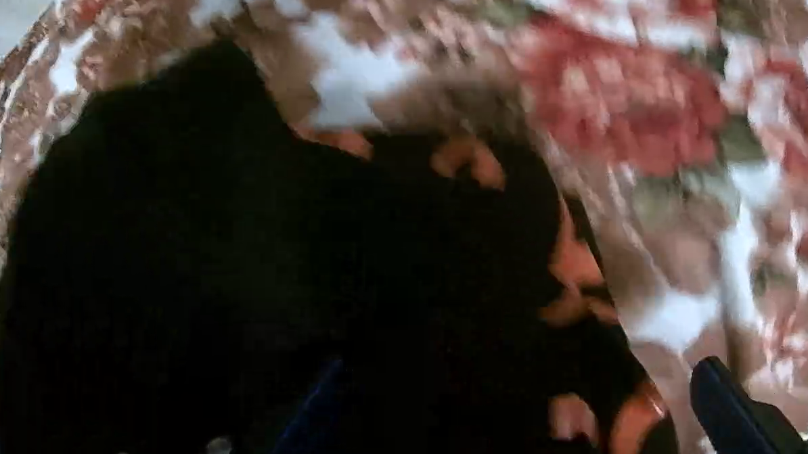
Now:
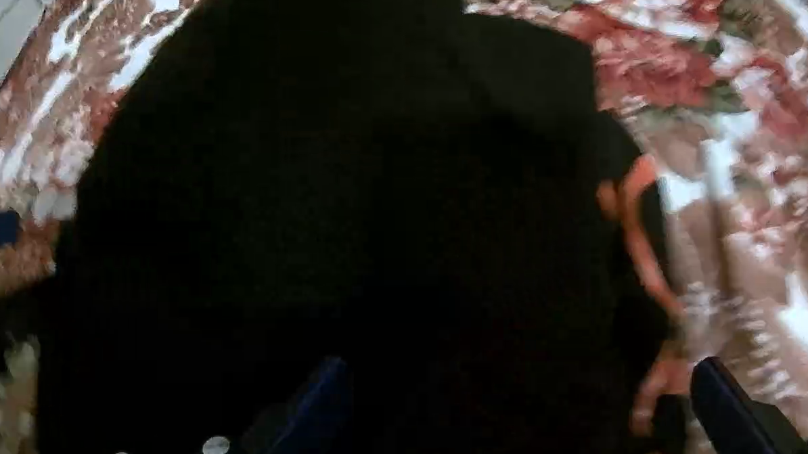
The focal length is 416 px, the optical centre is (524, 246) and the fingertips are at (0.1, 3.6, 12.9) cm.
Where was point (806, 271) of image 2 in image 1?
out of view
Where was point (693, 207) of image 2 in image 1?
[705, 339]
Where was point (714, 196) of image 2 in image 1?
[731, 316]
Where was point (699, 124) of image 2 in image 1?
[709, 196]
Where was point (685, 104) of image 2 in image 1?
[688, 164]
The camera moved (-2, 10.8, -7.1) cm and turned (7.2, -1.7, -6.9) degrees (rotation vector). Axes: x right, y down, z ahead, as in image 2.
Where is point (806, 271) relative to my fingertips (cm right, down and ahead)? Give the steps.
Same point in image 1: out of view, so can't triangulate
Depth: about 24.4 cm
Right of the camera: about 19.8 cm
Down from the camera: about 1.7 cm
Offset = (right, down, depth) - fingertips = (19.8, 1.7, 24.4) - (0.1, 3.6, 12.9) = (19.7, -1.9, 11.5) cm
If I closed now, would that point be between the fingertips? no
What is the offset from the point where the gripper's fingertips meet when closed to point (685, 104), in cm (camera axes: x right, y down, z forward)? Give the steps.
Same point in image 1: (688, 164)
Lens distortion: too large to triangulate
Depth: about 30.7 cm
Right of the camera: about 13.1 cm
Down from the camera: about -11.6 cm
Offset = (right, down, depth) - fingertips = (13.1, -11.6, 30.7) - (0.1, 3.6, 12.9) = (13.0, -15.2, 17.8) cm
If I closed now, would that point be between the fingertips? no
